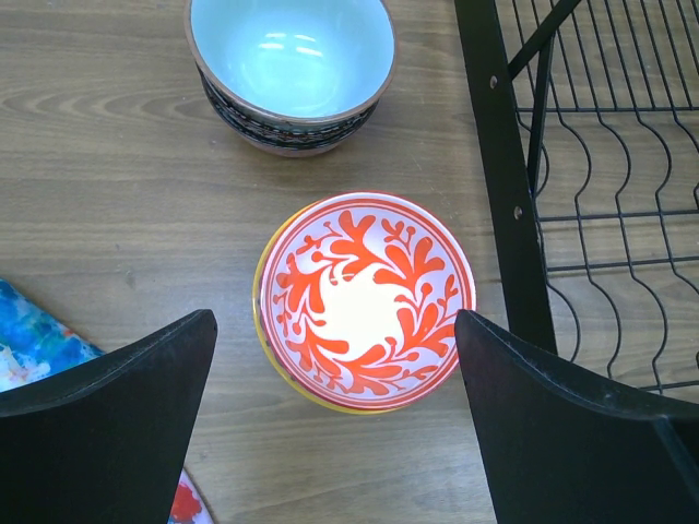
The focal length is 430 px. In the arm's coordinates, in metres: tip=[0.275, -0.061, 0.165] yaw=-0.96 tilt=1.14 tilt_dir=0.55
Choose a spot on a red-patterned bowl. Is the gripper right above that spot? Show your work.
Red-patterned bowl: at (366, 300)
Going straight down, the gripper lands at: (316, 344)
Offset right in the image ≈ 0.031 m
Offset up in the image ≈ 0.028 m
Image right, in the arm's axes = (cos(yaw), sin(yaw)) = (cos(-0.96), sin(-0.96)) = (0.574, -0.819)
Image up, in the arm's axes = (-sin(yaw), cos(yaw)) = (0.819, 0.574)
Move = offset right × image right + offset up × image up = 0.031 × (0.574, -0.819) + 0.028 × (0.819, 0.574) = (0.041, -0.009) m
Goal = tip + move = (0.275, -0.061) + (0.041, -0.009) = (0.316, -0.070) m
Length of the move = √(0.041² + (-0.009)²) = 0.042 m
Lined up (within 0.02 m)? 0.042 ≥ 0.02, so no
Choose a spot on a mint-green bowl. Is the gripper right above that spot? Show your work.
Mint-green bowl: at (289, 60)
Going straight down, the gripper lands at: (316, 344)
Offset right in the image ≈ -0.022 m
Offset up in the image ≈ 0.176 m
Image right, in the arm's axes = (cos(yaw), sin(yaw)) = (cos(-0.96), sin(-0.96)) = (0.574, -0.819)
Image up, in the arm's axes = (-sin(yaw), cos(yaw)) = (0.819, 0.574)
Move = offset right × image right + offset up × image up = -0.022 × (0.574, -0.819) + 0.176 × (0.819, 0.574) = (0.132, 0.119) m
Goal = tip + move = (0.275, -0.061) + (0.132, 0.119) = (0.407, 0.058) m
Length of the move = √(0.132² + 0.119²) = 0.178 m
Lined up (within 0.02 m)? 0.178 ≥ 0.02, so no
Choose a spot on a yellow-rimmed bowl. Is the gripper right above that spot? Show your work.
Yellow-rimmed bowl: at (262, 333)
Going straight down, the gripper lands at: (316, 344)
Offset right in the image ≈ -0.029 m
Offset up in the image ≈ 0.003 m
Image right, in the arm's axes = (cos(yaw), sin(yaw)) = (cos(-0.96), sin(-0.96)) = (0.574, -0.819)
Image up, in the arm's axes = (-sin(yaw), cos(yaw)) = (0.819, 0.574)
Move = offset right × image right + offset up × image up = -0.029 × (0.574, -0.819) + 0.003 × (0.819, 0.574) = (-0.014, 0.025) m
Goal = tip + move = (0.275, -0.061) + (-0.014, 0.025) = (0.261, -0.036) m
Length of the move = √((-0.014)² + 0.025²) = 0.029 m
Lined up (within 0.02 m)? 0.029 ≥ 0.02, so no
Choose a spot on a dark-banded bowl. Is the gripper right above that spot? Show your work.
Dark-banded bowl: at (279, 129)
Going straight down, the gripper lands at: (316, 344)
Offset right in the image ≈ -0.025 m
Offset up in the image ≈ 0.119 m
Image right, in the arm's axes = (cos(yaw), sin(yaw)) = (cos(-0.96), sin(-0.96)) = (0.574, -0.819)
Image up, in the arm's axes = (-sin(yaw), cos(yaw)) = (0.819, 0.574)
Move = offset right × image right + offset up × image up = -0.025 × (0.574, -0.819) + 0.119 × (0.819, 0.574) = (0.083, 0.089) m
Goal = tip + move = (0.275, -0.061) + (0.083, 0.089) = (0.358, 0.028) m
Length of the move = √(0.083² + 0.089²) = 0.122 m
Lined up (within 0.02 m)? 0.122 ≥ 0.02, so no
